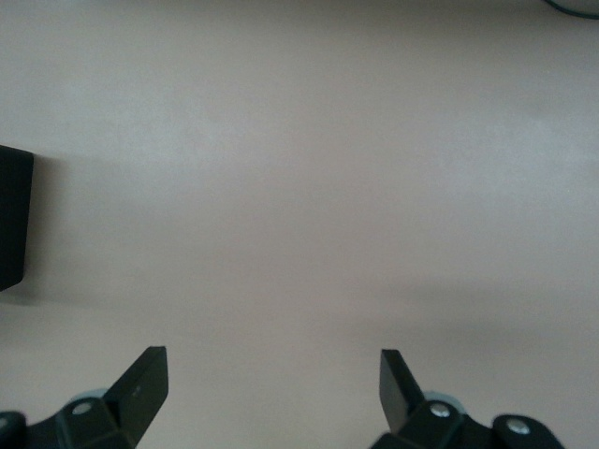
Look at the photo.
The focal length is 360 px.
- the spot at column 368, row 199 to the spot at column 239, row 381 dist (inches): 14.7
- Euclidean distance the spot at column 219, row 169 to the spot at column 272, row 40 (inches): 8.6
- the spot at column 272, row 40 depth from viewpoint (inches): 22.2
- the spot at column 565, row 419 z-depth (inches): 24.3
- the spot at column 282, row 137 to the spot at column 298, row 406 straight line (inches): 17.8
